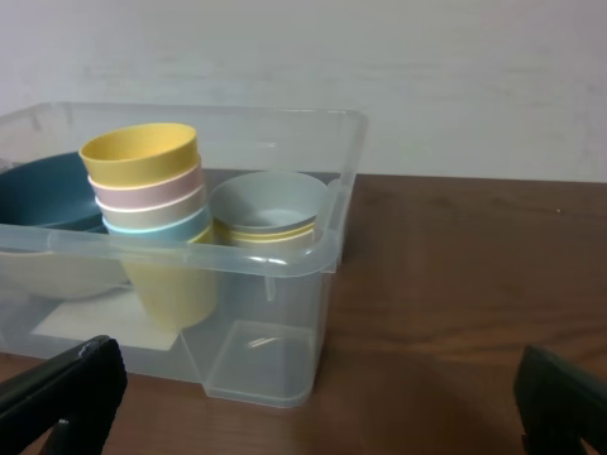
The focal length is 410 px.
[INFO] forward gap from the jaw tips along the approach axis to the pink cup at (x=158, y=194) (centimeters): 16.8
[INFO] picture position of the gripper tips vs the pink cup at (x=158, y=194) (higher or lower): lower
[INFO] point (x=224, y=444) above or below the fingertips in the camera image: below
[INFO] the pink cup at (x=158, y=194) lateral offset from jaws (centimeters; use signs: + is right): -9.8
